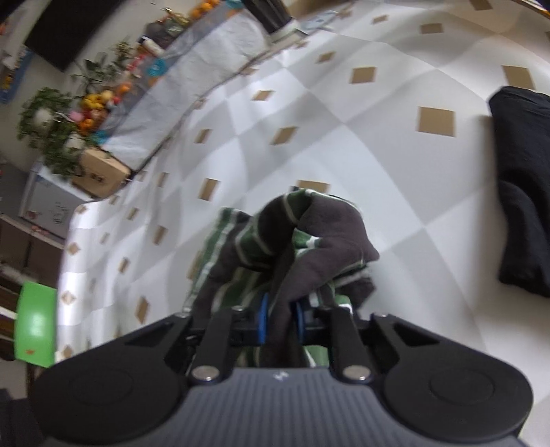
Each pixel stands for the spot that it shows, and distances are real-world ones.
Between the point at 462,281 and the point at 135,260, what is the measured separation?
0.62 metres

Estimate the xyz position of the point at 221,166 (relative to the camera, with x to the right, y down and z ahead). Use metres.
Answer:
(-0.114, -0.135, 0.470)

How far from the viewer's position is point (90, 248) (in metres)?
0.74

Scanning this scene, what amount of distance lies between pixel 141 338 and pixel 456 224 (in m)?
0.23

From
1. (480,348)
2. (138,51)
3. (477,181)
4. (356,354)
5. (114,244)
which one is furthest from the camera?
(138,51)

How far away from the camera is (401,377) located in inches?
2.03

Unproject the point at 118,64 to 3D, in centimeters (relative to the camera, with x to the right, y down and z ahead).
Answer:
(-106.0, -112.3, 112.0)

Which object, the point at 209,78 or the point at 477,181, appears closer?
the point at 477,181

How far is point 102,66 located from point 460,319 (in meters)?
2.03

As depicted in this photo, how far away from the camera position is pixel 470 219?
0.570ft

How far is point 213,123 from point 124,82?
125.3cm

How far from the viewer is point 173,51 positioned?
3.452 ft

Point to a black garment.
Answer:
[523, 193]

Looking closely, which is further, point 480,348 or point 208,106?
point 208,106

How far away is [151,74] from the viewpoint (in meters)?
1.11

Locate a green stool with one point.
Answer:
(36,320)

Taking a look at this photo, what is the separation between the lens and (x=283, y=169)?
0.34 m

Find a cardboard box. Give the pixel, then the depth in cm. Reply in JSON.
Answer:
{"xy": [100, 172], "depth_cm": 132.0}

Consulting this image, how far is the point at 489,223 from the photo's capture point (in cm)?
16.2

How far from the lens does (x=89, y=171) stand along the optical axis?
127.1 centimetres
